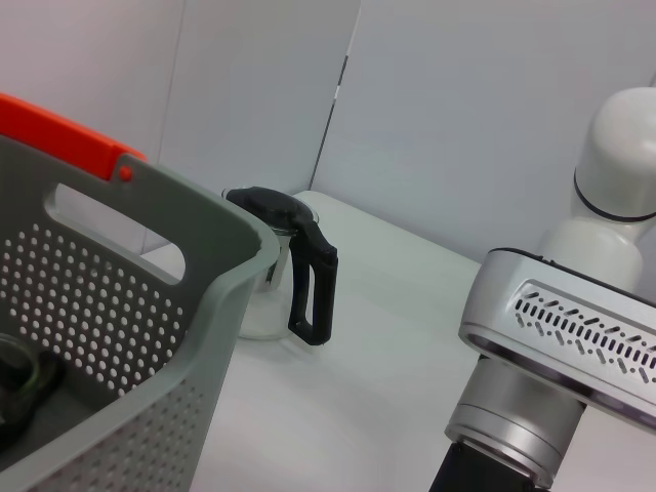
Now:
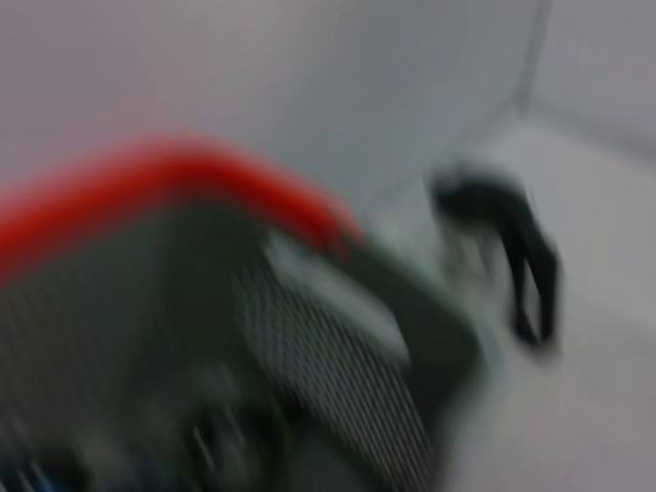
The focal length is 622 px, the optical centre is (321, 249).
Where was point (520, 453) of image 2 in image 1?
[308, 460]
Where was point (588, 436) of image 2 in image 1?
[370, 445]
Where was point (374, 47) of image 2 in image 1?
[185, 94]
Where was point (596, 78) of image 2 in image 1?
[375, 173]
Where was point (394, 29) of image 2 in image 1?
[204, 83]
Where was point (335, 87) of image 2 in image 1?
[145, 120]
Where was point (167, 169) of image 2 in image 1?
out of view
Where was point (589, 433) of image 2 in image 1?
[371, 442]
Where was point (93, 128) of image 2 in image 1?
out of view
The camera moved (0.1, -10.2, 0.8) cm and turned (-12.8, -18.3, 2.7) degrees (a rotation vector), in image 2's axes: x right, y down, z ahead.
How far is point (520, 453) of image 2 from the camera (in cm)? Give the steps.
In image 1: (308, 460)
Lens distortion: small
Corrected for the turn = (308, 460) rotated by (12.8, 18.3, -2.7) degrees = (516, 314)
Parallax in y = 314 - 453 = -139 px
Pixels from centre = 314 - 249 = 65 px
Depth = (focal length * move down - pixels from centre * move ahead) / parallax = (622 * (-10.2) - 65 * 0.8) / (-139) = (-6344.4 - 52) / (-139) = -6396.4 / (-139) = 46.0 cm
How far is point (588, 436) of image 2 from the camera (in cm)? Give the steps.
In image 1: (370, 445)
Lens distortion: small
Corrected for the turn = (370, 445) rotated by (12.8, 18.3, -2.7) degrees = (583, 301)
Parallax in y = 301 - 436 = -135 px
Pixels from centre = 301 - 249 = 52 px
Depth = (focal length * move down - pixels from centre * move ahead) / parallax = (622 * (-10.2) - 52 * 0.8) / (-135) = (-6344.4 - 41.6) / (-135) = -6386 / (-135) = 47.3 cm
